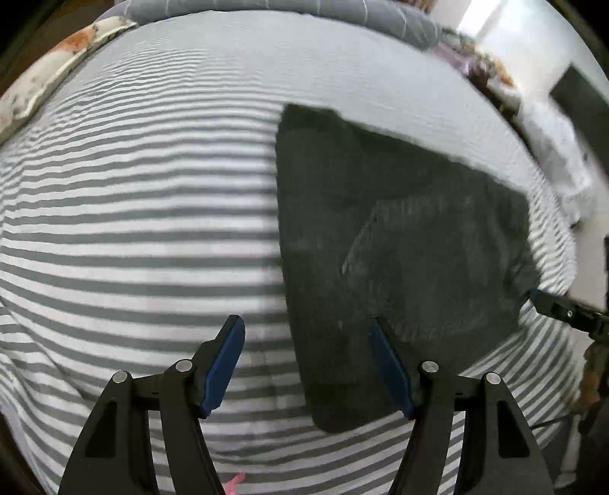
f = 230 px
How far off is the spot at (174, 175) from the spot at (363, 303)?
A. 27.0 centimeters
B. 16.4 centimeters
B

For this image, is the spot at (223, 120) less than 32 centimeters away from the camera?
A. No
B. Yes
B

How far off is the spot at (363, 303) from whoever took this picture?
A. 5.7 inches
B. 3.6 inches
A

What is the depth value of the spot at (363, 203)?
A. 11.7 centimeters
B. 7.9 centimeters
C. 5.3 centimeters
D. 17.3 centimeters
D

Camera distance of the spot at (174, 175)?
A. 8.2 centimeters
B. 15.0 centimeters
B

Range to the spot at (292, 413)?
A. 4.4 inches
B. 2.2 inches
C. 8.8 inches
A

